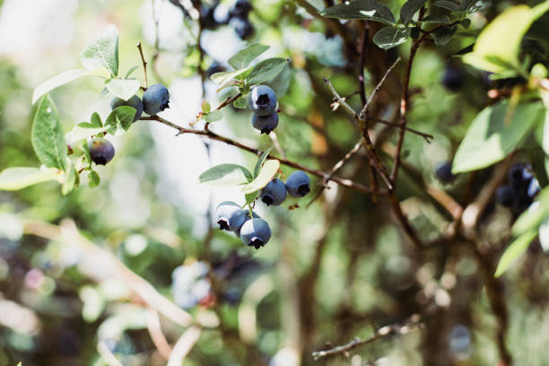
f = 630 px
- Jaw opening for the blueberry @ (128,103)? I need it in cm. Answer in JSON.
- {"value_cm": 1.4}
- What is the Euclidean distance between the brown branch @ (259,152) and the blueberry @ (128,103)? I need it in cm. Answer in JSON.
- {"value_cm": 6.7}
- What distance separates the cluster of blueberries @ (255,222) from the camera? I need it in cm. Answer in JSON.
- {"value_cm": 27.8}
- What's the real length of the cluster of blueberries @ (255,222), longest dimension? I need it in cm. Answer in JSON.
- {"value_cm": 4.4}
